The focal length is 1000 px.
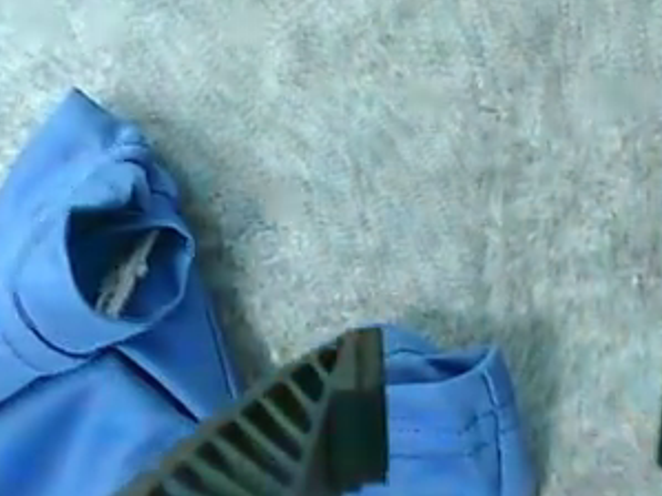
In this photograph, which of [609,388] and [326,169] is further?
[326,169]

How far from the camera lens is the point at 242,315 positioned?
0.952ft

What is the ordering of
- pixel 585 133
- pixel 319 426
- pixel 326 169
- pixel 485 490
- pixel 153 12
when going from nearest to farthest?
pixel 319 426
pixel 485 490
pixel 585 133
pixel 326 169
pixel 153 12

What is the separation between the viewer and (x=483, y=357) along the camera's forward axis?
0.750 feet

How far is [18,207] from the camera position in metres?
0.29

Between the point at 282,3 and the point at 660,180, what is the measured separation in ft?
0.41

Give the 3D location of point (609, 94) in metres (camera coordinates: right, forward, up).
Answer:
(0.074, 0.258, 0.041)

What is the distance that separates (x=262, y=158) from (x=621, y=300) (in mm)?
112

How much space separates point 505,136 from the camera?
10.53 inches

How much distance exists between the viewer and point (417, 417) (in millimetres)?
224

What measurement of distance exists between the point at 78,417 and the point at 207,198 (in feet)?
0.24

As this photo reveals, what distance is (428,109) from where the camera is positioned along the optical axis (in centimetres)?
27.8

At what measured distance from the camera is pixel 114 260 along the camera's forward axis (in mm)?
275

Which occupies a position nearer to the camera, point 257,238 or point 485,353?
point 485,353

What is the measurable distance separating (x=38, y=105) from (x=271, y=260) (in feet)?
0.33

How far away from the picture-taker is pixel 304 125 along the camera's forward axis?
29.3 centimetres

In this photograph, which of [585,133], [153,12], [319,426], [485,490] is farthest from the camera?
[153,12]

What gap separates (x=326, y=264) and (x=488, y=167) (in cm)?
5.3

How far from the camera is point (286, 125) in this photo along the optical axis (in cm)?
29.5

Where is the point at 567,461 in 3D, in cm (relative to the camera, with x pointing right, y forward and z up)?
(5.9, 24.8, -5.3)

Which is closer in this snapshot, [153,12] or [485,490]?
[485,490]

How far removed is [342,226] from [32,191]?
86 millimetres

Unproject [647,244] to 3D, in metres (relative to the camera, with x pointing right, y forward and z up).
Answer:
(0.080, 0.248, 0.001)
